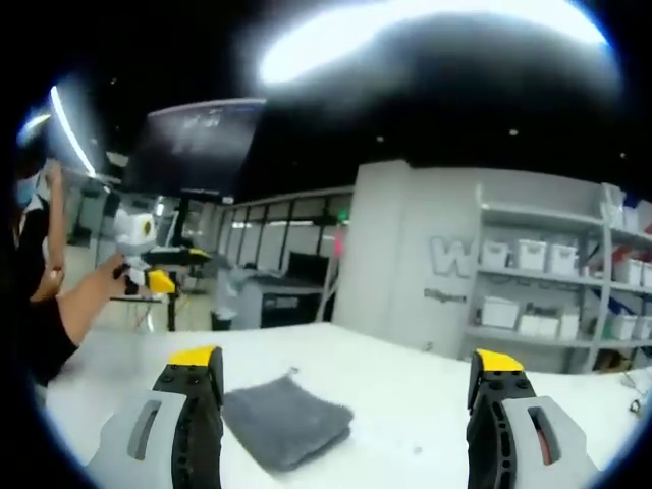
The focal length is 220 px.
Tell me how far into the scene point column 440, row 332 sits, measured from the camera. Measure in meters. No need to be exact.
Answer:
about 2.4 meters
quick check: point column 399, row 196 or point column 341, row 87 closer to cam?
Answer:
point column 341, row 87
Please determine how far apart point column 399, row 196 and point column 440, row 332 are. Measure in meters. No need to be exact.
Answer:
about 1.8 meters
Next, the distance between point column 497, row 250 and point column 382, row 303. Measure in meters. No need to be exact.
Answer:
about 1.5 meters
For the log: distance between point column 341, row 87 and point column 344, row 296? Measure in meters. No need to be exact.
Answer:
about 2.6 meters
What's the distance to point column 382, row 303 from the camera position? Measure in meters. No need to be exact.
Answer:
about 2.7 meters
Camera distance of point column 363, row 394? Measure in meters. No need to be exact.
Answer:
about 0.5 meters
